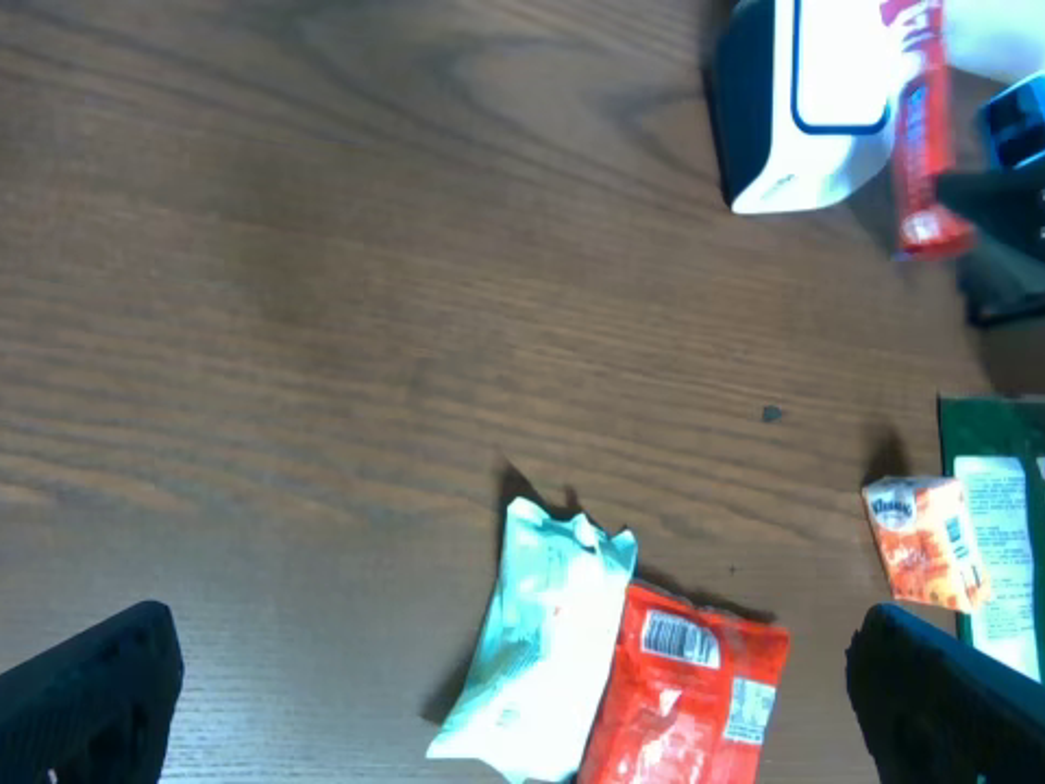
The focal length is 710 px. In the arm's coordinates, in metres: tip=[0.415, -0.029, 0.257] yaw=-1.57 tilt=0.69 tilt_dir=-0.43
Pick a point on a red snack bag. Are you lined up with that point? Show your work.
Red snack bag: pixel (699, 656)
Going straight down, the gripper lands at: (325, 542)
Gap right in the picture ≈ 0.189 m
Gap up in the picture ≈ -0.057 m
Picture right, in the arm's axes = (cos(yaw), sin(yaw)) = (cos(-1.57), sin(-1.57)) = (0.001, -1.000)
Picture up, in the arm's axes = (-sin(yaw), cos(yaw)) = (1.000, 0.001)
Move = gap right × picture right + gap up × picture up = 0.189 × (0.001, -1.000) + (-0.057) × (1.000, 0.001) = (-0.057, -0.189) m
New position = tip + move = (0.415, -0.029) + (-0.057, -0.189) = (0.358, -0.218) m
Length of the move = √((-0.057)² + (-0.189)²) = 0.197 m
Lined up (within 0.02 m)? 0.197 ≥ 0.02, so no
